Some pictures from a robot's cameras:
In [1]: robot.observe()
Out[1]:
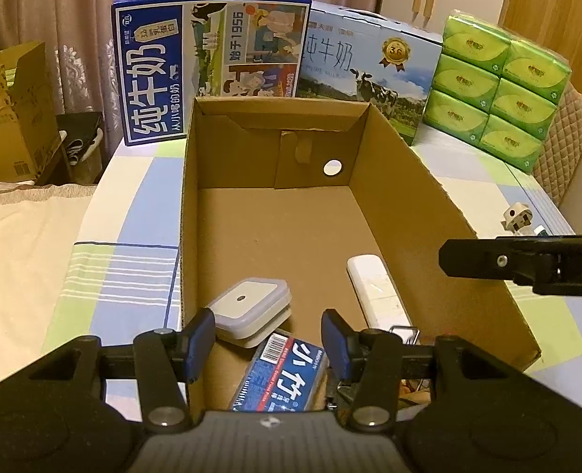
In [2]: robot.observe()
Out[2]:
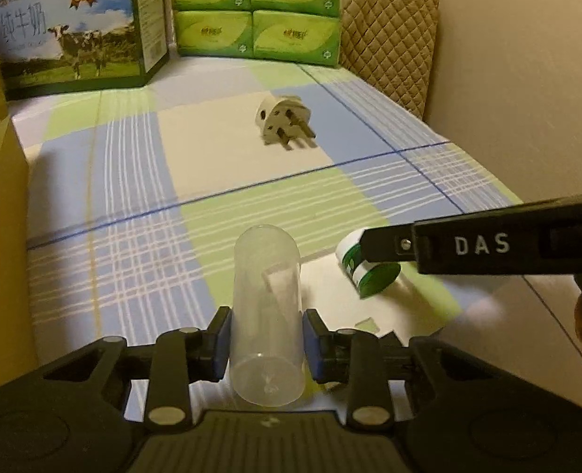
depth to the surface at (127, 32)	35.7 cm.
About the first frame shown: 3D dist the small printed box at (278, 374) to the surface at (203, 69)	41.0 cm.
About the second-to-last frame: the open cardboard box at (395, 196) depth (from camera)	36.0 cm.
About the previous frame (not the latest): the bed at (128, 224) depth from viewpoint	38.0 cm.
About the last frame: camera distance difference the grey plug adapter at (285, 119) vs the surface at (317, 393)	14.9 cm.
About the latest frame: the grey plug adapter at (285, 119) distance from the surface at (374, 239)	18.4 cm.
